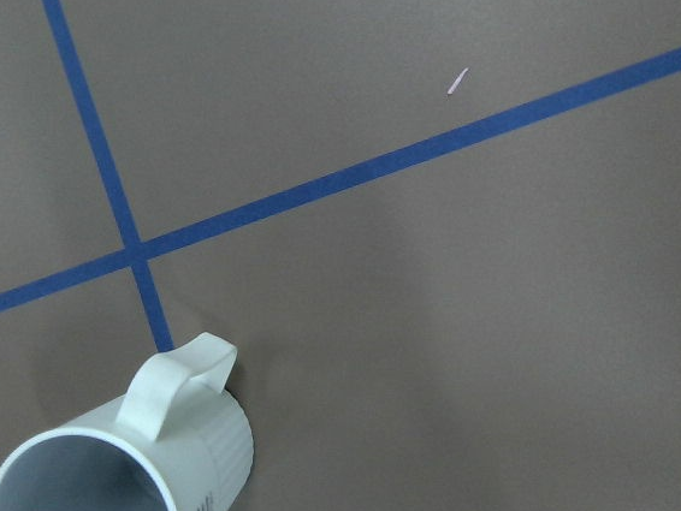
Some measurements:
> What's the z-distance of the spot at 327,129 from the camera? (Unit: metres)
0.282 metres
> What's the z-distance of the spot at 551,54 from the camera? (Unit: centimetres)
26.4 centimetres
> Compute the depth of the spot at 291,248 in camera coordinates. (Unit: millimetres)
288 millimetres
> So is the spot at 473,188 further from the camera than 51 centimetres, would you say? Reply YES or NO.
NO
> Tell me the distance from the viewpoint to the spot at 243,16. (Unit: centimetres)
28.7 centimetres
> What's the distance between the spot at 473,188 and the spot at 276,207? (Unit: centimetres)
10.0 centimetres
